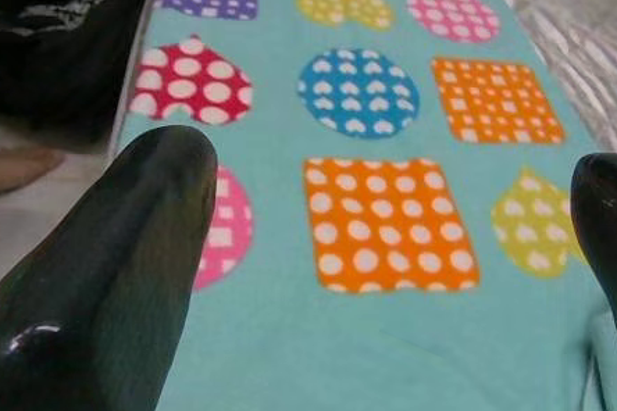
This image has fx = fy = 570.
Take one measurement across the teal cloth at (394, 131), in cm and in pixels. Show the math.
Actual size ≈ 48.2 cm
Edges: (121, 131), (587, 131)
Size in the image = 587 - 121 = 466 px
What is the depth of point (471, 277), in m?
0.459
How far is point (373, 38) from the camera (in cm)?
67.6
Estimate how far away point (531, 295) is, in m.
0.457
